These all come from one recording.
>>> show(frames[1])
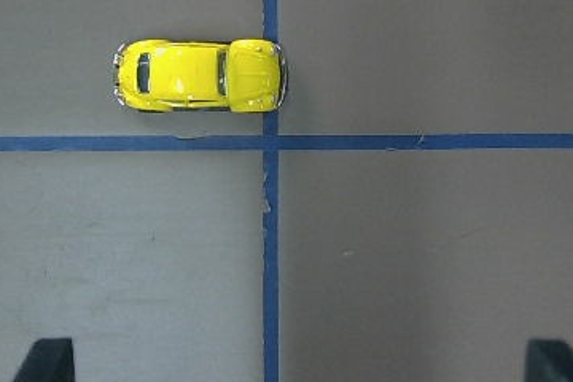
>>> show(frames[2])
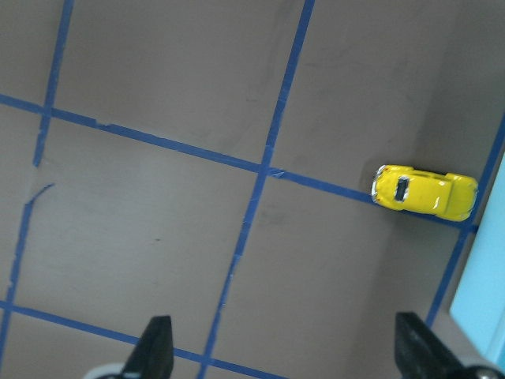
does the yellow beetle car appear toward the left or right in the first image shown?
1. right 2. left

2.

